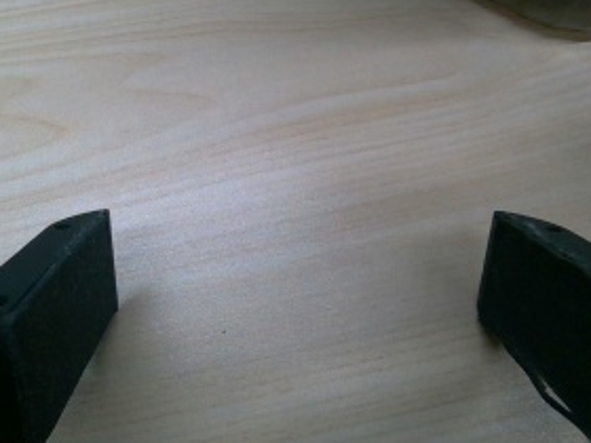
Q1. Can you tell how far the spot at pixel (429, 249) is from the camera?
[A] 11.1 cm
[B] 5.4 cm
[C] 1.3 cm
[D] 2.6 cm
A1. A

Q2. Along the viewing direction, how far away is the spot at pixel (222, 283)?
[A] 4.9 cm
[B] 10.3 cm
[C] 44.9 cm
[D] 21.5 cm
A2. B

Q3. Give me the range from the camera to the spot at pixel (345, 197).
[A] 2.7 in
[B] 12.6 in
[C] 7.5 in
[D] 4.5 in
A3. D

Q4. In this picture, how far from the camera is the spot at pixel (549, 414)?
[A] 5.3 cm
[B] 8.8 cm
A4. B

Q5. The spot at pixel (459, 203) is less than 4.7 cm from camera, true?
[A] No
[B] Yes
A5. A

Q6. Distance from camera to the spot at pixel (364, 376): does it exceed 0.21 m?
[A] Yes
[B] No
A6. B

